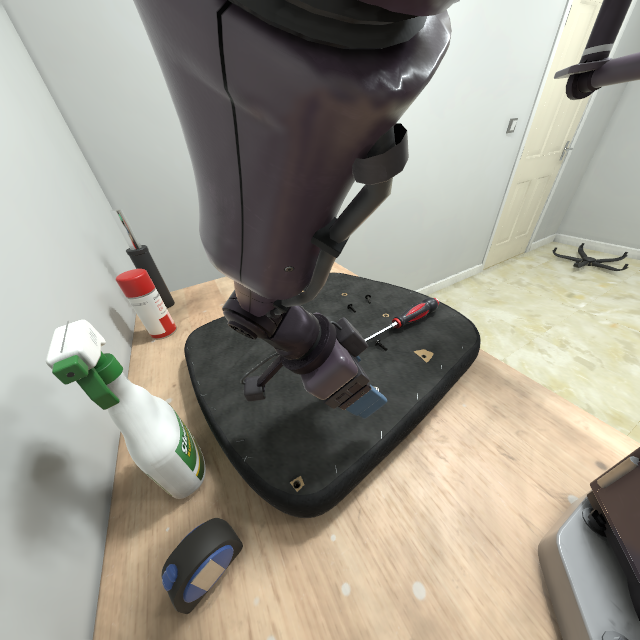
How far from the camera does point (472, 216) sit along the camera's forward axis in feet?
6.964

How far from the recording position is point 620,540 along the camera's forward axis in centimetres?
22.8

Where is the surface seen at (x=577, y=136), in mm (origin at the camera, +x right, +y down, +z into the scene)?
(2379, -1695, 2273)

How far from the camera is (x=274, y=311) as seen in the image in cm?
18.8

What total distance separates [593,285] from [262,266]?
3.331 m

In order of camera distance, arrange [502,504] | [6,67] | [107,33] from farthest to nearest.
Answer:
[107,33]
[6,67]
[502,504]

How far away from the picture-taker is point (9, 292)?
323 mm

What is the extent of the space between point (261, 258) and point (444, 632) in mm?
383

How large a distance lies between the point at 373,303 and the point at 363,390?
35.9cm

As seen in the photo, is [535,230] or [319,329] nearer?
[319,329]

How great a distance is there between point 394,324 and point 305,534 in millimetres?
360

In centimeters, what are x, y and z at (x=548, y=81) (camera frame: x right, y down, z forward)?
(166.6, -173.9, 179.4)

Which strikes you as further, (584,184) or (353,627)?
(584,184)

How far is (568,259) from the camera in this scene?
2.644m

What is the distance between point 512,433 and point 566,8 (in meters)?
2.742

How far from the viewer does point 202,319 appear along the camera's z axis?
2.344ft

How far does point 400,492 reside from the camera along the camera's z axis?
333 mm

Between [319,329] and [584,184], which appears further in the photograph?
[584,184]

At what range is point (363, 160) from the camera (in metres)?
0.051

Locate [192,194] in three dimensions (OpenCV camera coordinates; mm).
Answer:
(-569, -560, 1097)

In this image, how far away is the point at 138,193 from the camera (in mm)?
1008

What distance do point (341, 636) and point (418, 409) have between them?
0.818ft

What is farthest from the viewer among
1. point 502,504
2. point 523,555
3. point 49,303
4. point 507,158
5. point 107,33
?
point 507,158
